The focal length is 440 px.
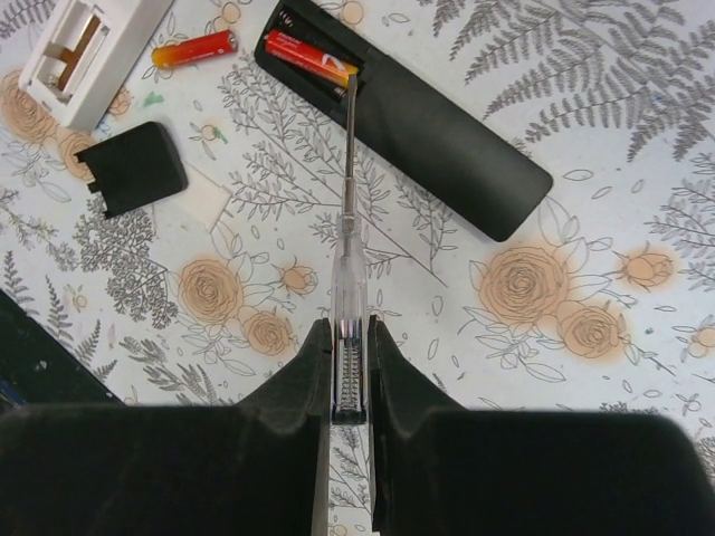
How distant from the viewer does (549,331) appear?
0.726 feet

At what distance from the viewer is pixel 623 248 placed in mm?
204

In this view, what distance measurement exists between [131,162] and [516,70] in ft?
0.65

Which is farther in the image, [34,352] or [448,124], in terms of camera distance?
[34,352]

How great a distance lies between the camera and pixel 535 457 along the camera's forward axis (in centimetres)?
3.2

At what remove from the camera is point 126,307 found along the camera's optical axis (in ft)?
0.88

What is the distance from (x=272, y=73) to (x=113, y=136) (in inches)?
4.00

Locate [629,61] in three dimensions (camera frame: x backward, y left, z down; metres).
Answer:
(-0.186, -0.116, -0.090)

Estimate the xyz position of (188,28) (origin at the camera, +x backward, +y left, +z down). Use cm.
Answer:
(-21.9, 8.6, -12.3)

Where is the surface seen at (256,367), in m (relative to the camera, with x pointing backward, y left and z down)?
(-0.261, 0.060, 0.056)

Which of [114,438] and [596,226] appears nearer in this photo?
[114,438]

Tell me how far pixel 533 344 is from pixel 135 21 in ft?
0.82

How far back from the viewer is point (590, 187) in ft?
0.66

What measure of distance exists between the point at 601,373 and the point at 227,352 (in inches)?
8.11

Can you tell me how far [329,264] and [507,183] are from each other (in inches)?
3.86

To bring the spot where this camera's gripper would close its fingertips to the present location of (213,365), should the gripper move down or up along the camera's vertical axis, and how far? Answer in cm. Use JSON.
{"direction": "down", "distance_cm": 3.7}

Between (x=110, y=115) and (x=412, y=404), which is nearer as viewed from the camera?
(x=412, y=404)

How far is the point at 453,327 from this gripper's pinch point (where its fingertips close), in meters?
0.10

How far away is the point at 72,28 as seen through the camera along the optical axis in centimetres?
21.7

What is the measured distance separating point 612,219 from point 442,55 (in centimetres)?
10.9

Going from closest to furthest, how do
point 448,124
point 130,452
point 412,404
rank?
point 130,452 → point 412,404 → point 448,124

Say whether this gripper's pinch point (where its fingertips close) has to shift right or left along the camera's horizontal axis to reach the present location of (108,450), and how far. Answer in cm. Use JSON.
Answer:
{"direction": "left", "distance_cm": 1.7}

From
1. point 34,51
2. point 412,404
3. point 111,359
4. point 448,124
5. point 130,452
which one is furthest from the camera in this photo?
point 111,359

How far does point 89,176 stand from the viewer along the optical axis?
251 mm

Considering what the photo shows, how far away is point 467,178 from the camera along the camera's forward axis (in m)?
0.20

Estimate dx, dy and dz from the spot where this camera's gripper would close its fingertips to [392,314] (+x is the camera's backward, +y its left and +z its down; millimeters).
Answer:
(-86, -20, 3)

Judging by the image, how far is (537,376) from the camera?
8.98 inches
